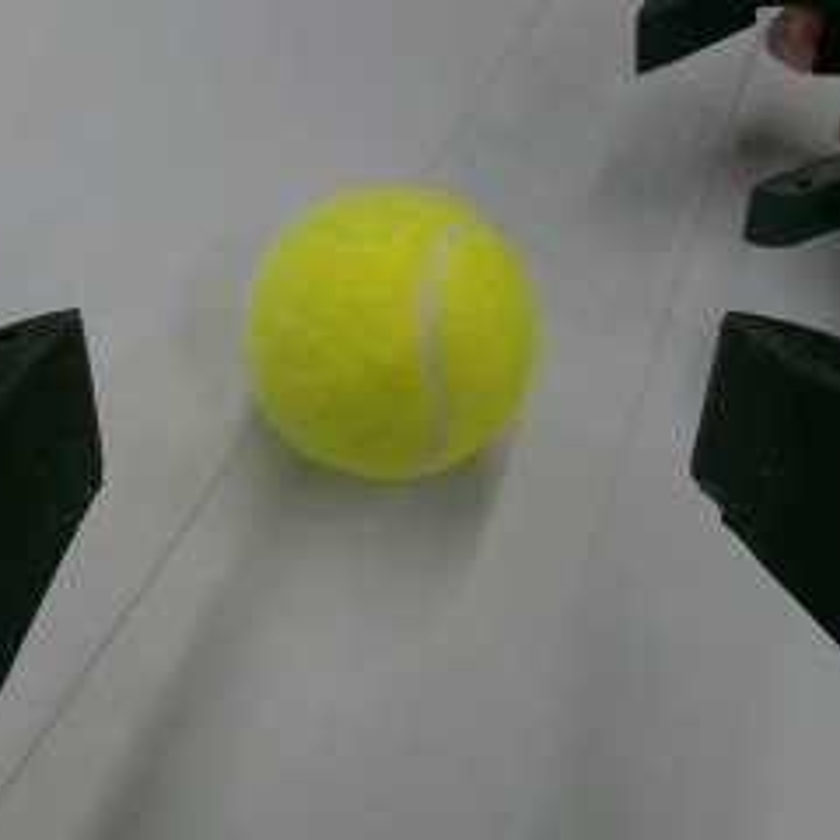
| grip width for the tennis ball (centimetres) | 6.2 |
